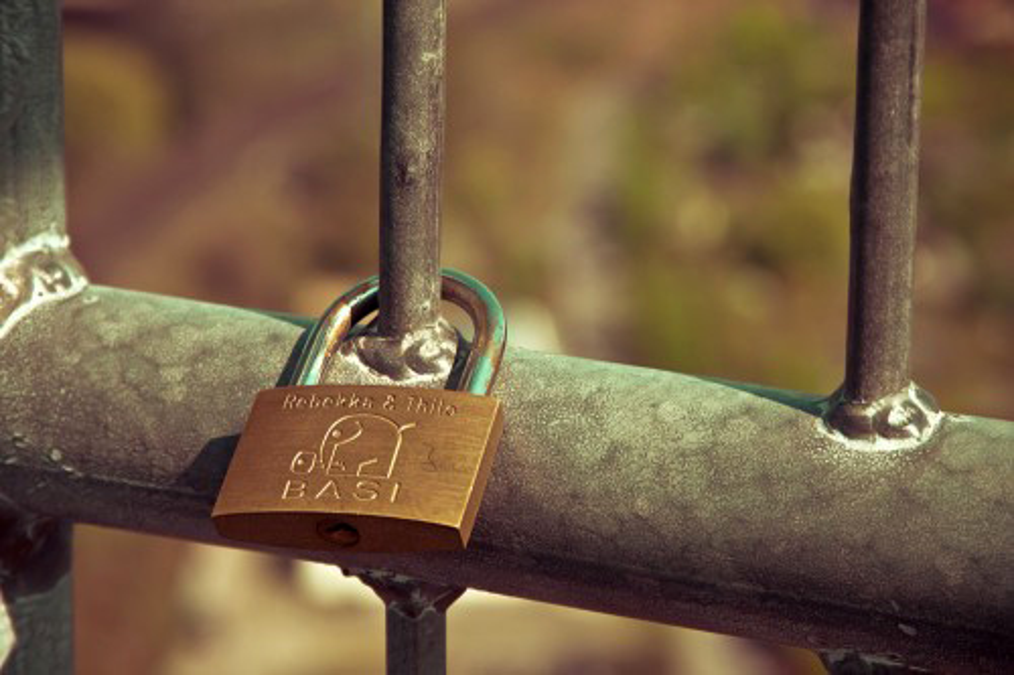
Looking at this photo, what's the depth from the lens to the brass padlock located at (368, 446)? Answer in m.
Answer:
0.453m
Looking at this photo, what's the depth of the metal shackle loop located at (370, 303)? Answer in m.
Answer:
0.476m
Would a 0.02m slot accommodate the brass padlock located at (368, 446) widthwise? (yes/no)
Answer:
no
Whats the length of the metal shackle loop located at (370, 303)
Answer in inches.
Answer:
1.3in
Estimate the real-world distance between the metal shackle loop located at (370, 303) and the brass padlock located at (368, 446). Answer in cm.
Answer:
3.3cm
